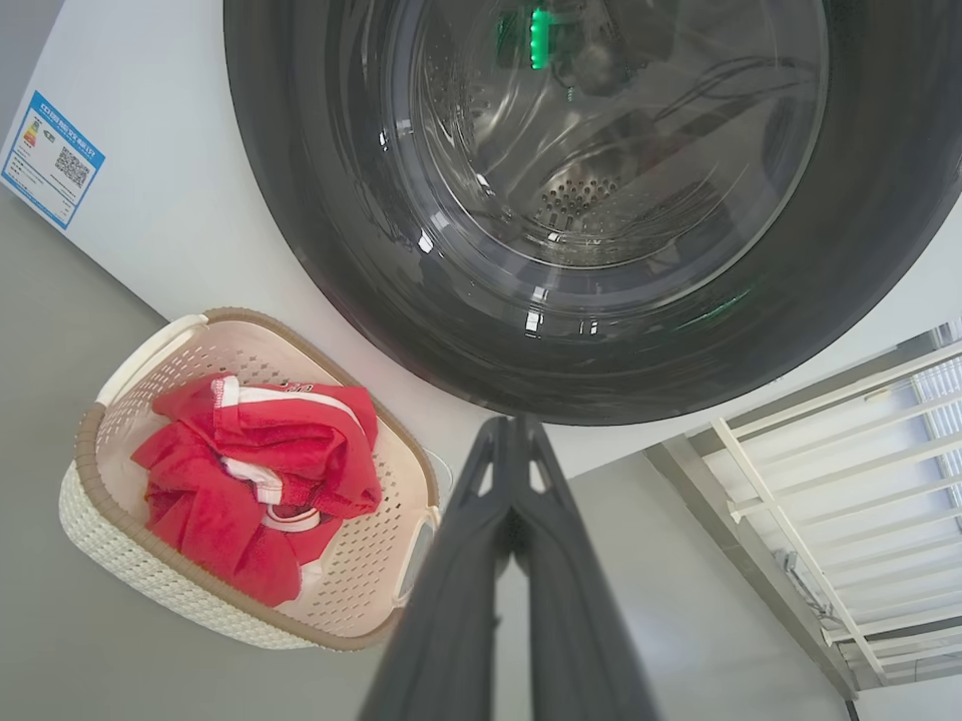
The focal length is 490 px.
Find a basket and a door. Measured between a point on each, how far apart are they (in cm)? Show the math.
Basket: at (169, 592), depth: about 35.1 cm
Door: at (872, 250), depth: about 32.5 cm
Gap across the image: about 55.6 cm
Depth gap = 35.1 - 32.5 = 2.6 cm
Straight-line distance = sqrt(gap across the image^2 + depth gap^2) = sqrt(55.6^2 + 2.6^2) = 55.7 cm
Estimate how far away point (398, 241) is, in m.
0.387
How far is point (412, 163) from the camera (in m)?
0.385
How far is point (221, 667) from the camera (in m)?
0.427
